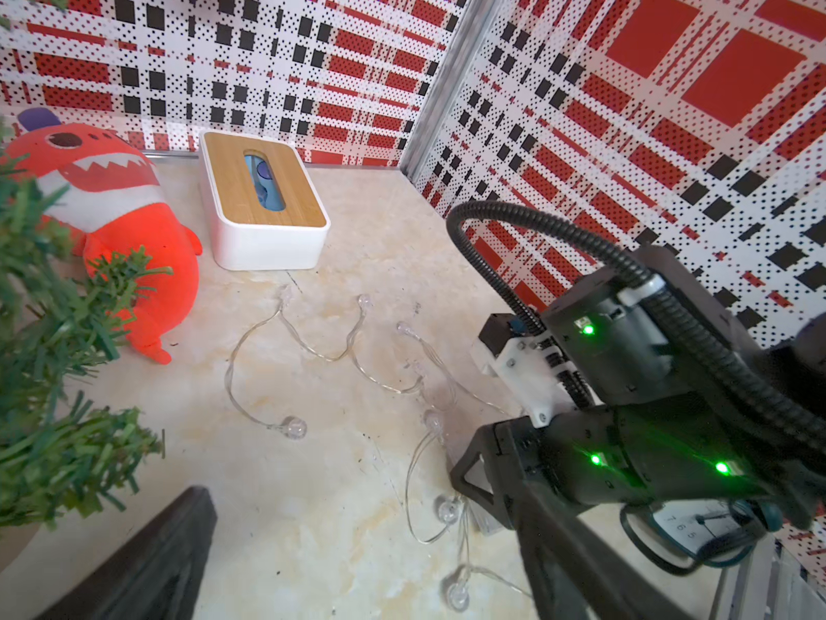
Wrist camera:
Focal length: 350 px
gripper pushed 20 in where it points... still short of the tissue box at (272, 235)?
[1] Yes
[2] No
2
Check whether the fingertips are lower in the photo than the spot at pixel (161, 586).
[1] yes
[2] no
2
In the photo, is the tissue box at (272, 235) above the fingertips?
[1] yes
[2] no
1
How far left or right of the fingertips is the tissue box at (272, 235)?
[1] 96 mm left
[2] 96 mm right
1
